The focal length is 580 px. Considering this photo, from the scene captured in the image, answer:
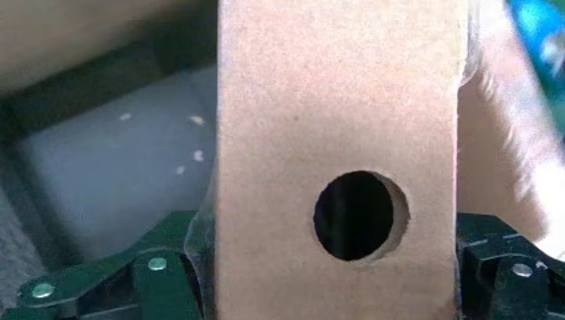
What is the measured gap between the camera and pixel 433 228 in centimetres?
12.2

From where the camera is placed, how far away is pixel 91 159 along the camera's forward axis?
20.87 inches

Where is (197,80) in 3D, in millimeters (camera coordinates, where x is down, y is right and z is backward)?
(-73, -78, -544)

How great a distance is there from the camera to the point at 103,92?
20.72 inches

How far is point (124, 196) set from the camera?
537 millimetres

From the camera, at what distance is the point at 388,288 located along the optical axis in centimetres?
12.2

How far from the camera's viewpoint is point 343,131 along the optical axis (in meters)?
0.12

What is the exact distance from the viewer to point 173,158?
54.4 cm

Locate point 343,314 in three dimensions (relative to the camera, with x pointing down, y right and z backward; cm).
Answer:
(3.2, 1.3, -12.1)

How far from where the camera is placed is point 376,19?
0.401 ft

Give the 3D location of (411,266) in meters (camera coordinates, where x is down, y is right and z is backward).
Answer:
(0.022, 0.027, -0.122)

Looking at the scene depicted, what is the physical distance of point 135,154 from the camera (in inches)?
21.38
